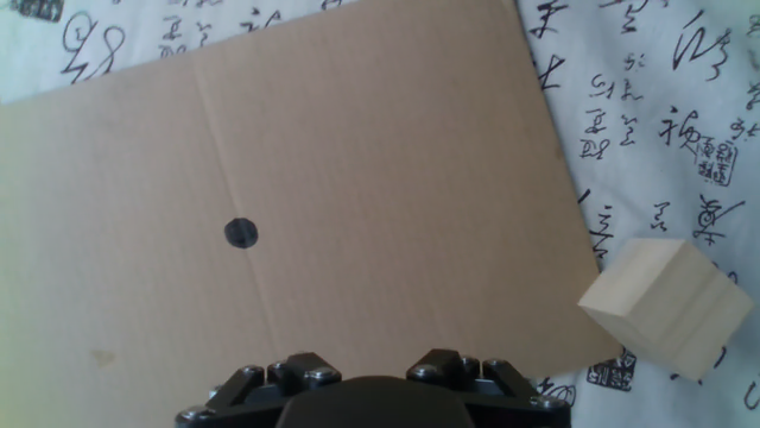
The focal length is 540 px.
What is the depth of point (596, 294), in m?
0.354
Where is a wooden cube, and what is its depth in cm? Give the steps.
Position in the image: (663, 301)
Edge pixels: (631, 349), (708, 258)
Span in the image = sqrt((708 - 631)^2 + (349 - 258)^2) = 119 px
True span ≈ 7.5 cm
Depth = focal length * true span / span in the image = 540 * 7.5 / 119 = 34.0 cm
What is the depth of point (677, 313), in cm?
31.4
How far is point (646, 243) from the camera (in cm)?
35.0
